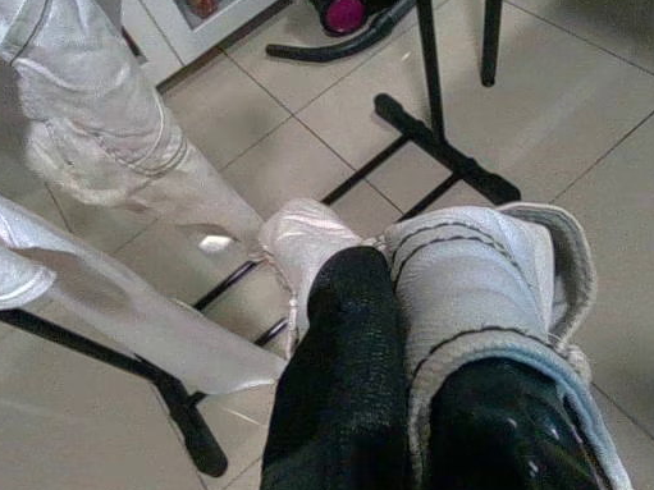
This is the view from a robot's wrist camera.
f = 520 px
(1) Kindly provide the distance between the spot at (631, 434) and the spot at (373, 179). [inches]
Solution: roughly 22.1 inches
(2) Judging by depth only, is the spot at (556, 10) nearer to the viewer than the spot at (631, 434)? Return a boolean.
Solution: false
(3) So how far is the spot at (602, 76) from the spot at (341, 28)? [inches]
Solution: roughly 20.7 inches
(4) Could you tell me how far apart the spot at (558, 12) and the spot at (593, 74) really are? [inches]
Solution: roughly 6.6 inches
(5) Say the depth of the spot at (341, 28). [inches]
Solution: roughly 43.0 inches
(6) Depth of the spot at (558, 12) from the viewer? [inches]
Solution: roughly 38.7 inches
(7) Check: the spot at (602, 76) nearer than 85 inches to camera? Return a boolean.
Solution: true
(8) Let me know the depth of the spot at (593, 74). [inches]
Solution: roughly 35.8 inches
